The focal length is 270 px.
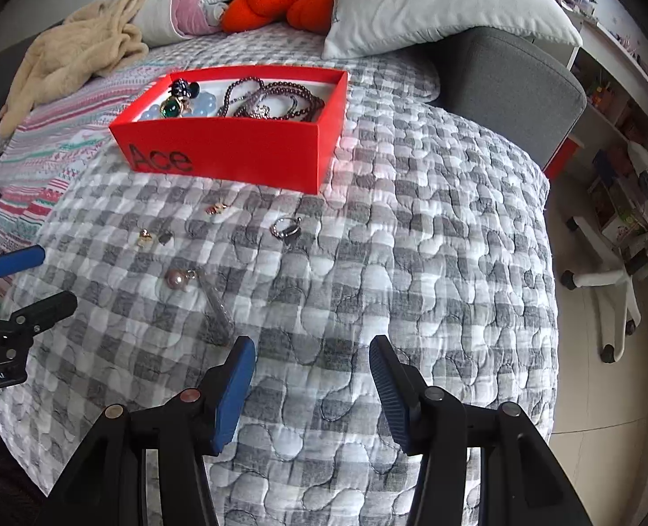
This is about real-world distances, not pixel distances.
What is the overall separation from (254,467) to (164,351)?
0.079m

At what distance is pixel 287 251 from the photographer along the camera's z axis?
16.2 cm

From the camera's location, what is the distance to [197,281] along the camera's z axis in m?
0.149

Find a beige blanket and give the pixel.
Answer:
[78,49]

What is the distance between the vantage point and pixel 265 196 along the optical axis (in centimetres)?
18.4

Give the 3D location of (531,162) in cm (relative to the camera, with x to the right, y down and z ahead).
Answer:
(27.0, -13.3, 25.9)

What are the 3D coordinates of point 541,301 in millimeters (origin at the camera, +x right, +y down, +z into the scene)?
(166, 27, 157)

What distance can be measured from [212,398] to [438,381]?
112mm

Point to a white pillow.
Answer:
(433, 9)

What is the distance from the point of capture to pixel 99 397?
10.5cm

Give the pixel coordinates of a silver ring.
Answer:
(285,228)

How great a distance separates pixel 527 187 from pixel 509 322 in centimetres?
16.0

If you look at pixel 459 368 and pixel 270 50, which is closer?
pixel 459 368

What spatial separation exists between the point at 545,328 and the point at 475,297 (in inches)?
2.92

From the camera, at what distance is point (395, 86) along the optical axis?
319 millimetres

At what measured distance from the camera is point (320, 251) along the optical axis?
0.162 metres

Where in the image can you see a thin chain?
[175,278]

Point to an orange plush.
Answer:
(277, 1)

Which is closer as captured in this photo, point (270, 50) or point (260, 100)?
point (260, 100)

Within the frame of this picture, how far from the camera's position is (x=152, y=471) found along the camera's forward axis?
9.0 centimetres

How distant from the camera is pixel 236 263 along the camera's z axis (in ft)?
0.511

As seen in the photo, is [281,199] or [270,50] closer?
[281,199]
